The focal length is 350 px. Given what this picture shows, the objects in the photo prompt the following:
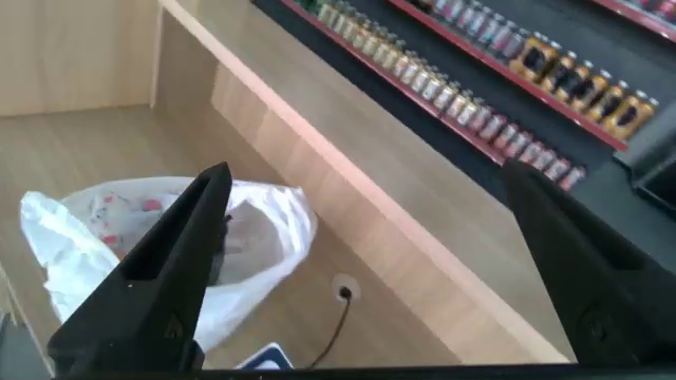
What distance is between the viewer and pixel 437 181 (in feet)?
1.500

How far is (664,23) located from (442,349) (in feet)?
6.096

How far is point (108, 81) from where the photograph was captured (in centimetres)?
64.5

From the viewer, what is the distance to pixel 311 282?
22.79 inches

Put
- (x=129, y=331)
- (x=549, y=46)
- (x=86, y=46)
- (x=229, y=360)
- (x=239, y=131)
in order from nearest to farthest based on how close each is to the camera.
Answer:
1. (x=129, y=331)
2. (x=229, y=360)
3. (x=86, y=46)
4. (x=239, y=131)
5. (x=549, y=46)

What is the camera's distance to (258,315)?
0.511 metres

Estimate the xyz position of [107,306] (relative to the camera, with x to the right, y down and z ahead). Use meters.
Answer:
(-0.047, 0.024, 0.071)

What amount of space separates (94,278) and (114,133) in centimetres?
37.0

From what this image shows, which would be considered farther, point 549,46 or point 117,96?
point 549,46

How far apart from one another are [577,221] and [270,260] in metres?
0.448

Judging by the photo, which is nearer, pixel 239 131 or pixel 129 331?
pixel 129 331

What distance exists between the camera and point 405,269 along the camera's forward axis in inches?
22.20

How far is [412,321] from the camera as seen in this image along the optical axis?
0.582 meters

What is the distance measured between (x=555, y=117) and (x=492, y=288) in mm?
1845

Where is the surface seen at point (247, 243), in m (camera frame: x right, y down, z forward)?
(-0.129, 0.080, 0.505)

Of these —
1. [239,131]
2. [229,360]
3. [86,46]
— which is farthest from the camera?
[239,131]

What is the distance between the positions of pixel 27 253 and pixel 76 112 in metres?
0.310

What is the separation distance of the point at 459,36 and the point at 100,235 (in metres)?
1.931

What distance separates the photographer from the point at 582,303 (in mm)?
83

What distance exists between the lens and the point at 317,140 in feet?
1.428

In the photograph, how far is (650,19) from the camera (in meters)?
1.504

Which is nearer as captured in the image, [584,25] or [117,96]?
[117,96]

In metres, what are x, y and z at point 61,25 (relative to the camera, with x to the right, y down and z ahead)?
(-0.438, -0.262, 0.542)
